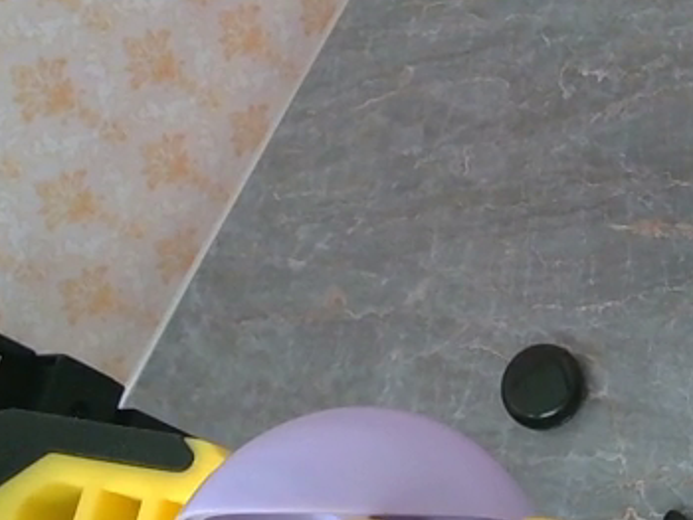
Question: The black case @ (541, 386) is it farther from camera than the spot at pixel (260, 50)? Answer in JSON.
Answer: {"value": false}

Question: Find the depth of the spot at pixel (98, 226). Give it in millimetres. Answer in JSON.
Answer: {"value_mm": 736}

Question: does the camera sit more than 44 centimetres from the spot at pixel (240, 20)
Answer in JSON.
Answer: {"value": true}

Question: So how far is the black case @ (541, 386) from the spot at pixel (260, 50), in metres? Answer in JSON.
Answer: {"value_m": 0.494}

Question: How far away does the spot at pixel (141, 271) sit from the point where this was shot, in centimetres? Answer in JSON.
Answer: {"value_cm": 77.4}

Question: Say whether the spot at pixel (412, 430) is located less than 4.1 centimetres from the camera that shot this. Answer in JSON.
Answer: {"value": false}

